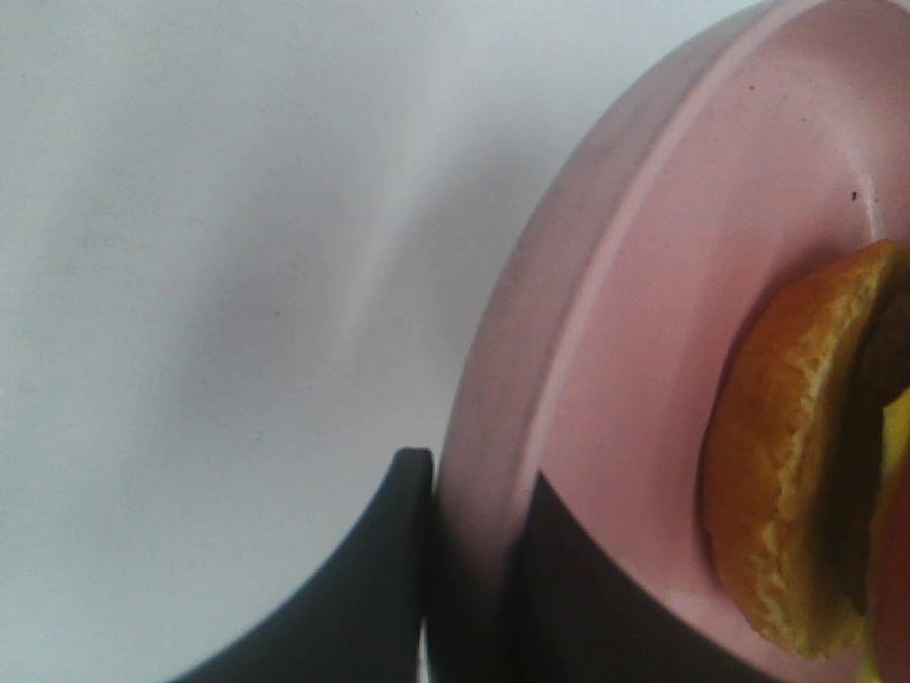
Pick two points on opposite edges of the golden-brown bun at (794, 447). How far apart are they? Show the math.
Actual span: about 8.0 cm
Edges: (769, 638), (818, 270)
Span in pixels = sqrt((818 - 769)^2 + (638 - 270)^2) = 371 px
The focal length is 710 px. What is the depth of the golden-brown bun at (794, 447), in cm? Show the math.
Depth = focal length * actual span / span in pixels = 710 * 8.0 / 371 = 15.3 cm
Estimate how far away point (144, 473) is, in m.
0.192
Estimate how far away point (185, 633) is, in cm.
19.9
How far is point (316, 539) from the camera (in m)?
0.220
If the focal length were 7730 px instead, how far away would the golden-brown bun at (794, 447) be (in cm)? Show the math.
Depth = focal length * actual span / span in pixels = 7730 * 8.0 / 371 = 166.7 cm
